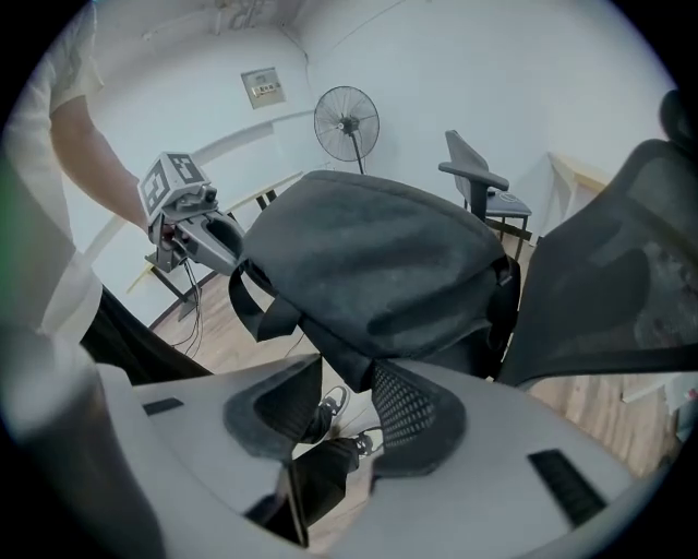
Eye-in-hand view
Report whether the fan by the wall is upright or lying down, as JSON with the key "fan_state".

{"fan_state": "upright"}

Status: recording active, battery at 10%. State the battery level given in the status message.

10%

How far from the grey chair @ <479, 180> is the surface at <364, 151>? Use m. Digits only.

1.50

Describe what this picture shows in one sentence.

A fisheye view from a gripper shows a dark bag held up in a white-walled room, with a person holding another gripper on the left, office chairs on the right and a fan in the background.

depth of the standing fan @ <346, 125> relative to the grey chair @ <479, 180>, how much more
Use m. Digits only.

0.91

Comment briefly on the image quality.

Fisheye distortion, dark corners, slightly soft

